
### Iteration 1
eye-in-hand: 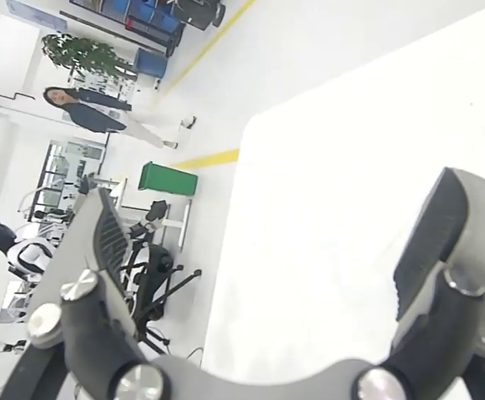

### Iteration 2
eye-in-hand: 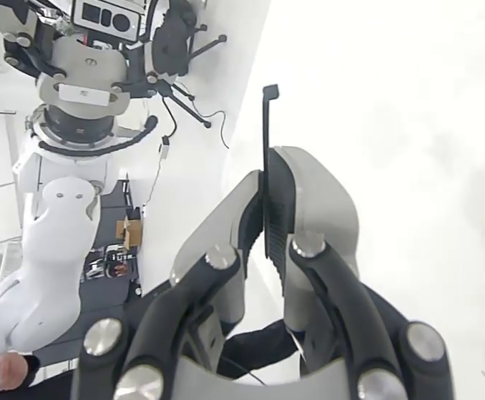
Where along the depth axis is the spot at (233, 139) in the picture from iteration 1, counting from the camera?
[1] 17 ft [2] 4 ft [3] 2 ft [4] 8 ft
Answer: [4]
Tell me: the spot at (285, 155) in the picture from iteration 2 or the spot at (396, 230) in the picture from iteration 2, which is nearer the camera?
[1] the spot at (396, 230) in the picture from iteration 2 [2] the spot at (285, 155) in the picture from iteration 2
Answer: [2]

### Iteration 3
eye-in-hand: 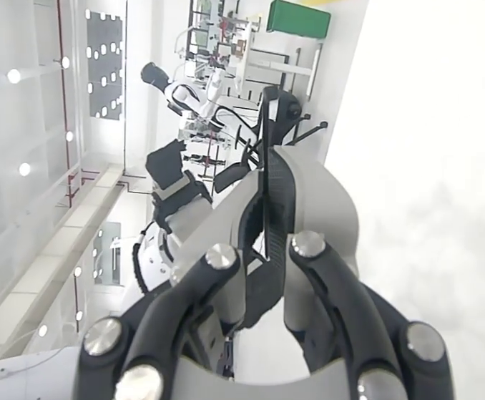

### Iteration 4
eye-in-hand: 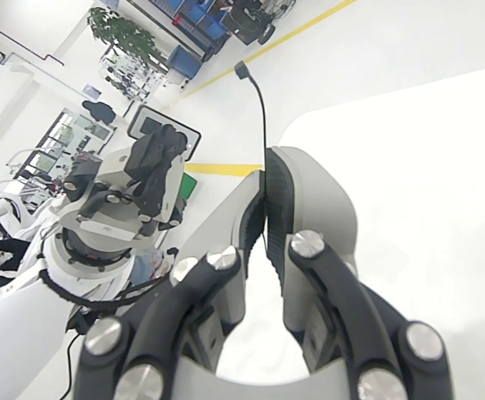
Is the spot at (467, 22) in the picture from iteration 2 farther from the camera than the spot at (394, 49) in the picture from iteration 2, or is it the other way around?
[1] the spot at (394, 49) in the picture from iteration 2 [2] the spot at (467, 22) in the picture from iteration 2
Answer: [1]
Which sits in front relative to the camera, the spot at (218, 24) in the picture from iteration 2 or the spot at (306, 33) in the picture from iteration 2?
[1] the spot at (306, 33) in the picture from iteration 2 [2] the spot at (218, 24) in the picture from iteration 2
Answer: [1]
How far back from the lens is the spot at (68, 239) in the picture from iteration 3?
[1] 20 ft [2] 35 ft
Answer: [1]
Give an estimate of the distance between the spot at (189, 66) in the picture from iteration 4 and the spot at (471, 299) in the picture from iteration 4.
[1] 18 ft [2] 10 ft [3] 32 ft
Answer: [1]
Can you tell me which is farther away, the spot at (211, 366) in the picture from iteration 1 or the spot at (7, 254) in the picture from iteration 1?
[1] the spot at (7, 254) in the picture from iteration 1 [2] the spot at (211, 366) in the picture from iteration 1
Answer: [1]
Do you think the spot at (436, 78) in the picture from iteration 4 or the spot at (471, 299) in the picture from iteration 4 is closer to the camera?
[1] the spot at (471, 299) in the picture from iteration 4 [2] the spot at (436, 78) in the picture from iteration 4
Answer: [1]
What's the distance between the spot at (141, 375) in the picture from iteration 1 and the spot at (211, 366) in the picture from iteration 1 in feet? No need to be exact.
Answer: 2 ft
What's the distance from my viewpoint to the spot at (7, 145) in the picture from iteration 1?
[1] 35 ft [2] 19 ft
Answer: [2]
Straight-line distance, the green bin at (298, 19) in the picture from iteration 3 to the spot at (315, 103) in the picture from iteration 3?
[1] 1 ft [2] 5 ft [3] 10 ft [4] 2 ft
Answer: [4]
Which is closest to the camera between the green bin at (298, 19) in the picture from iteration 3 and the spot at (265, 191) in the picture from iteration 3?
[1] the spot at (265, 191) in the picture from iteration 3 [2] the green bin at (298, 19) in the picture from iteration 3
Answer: [1]
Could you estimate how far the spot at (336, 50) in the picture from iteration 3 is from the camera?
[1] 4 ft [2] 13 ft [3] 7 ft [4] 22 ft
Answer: [3]
